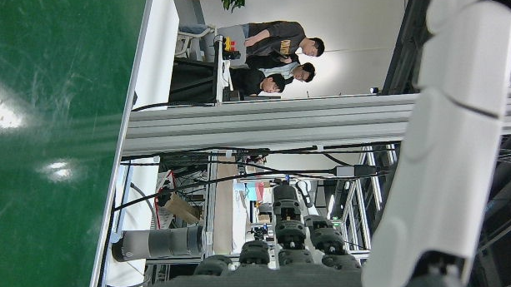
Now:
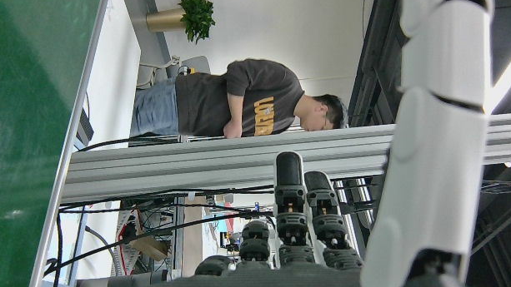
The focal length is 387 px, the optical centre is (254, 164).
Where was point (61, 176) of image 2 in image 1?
[124, 128]
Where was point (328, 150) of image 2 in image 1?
[354, 116]
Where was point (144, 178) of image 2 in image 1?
[188, 136]
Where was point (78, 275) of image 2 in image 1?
[124, 226]
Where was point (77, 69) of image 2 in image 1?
[135, 37]
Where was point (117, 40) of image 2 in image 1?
[157, 9]
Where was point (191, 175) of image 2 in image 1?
[229, 135]
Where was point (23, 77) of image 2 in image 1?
[99, 43]
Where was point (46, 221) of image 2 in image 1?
[114, 163]
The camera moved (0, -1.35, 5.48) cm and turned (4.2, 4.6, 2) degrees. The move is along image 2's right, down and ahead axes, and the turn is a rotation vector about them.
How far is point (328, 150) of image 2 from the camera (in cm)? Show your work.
Match in image 1: (354, 116)
Lens distortion: small
Corrected for the turn = (354, 116) rotated by (-4.2, -4.6, -2) degrees = (320, 142)
Disparity in x = 320 − 328 = -8 px, too small to triangulate
Depth by eye ≈ 49.4 cm
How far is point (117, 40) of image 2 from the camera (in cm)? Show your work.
Match in image 1: (157, 9)
Lens distortion: small
Corrected for the turn = (157, 9) rotated by (-4.2, -4.6, -2) degrees = (121, 42)
Disparity in x = 121 − 117 = 4 px, too small to triangulate
Depth by eye ≈ 138.8 cm
